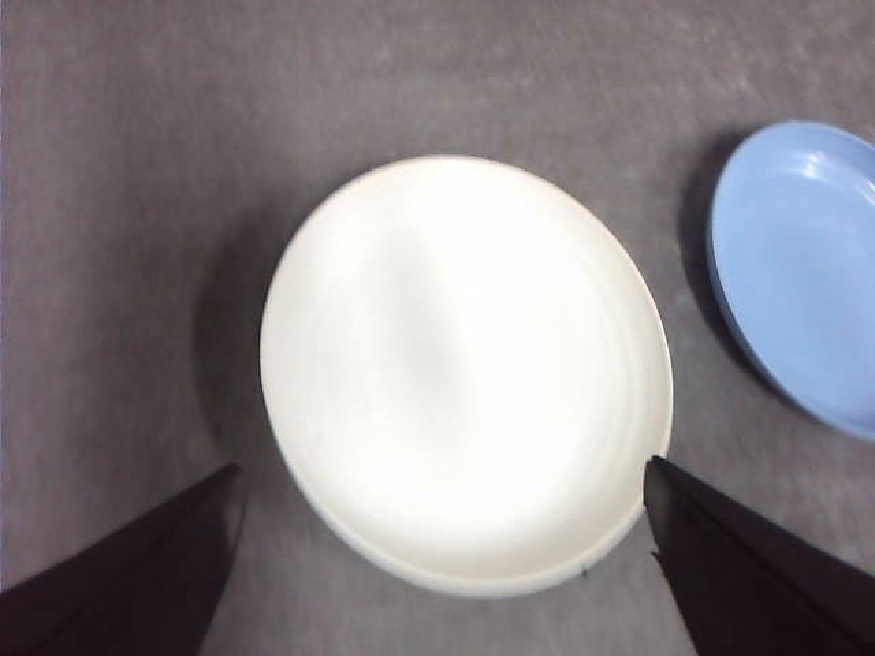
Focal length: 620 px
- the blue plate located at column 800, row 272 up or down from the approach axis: Down.
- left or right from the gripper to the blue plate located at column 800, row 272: Right.
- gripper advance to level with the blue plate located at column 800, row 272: 28 cm.
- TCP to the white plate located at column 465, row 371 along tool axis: 18 cm.
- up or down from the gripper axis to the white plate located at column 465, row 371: Down.
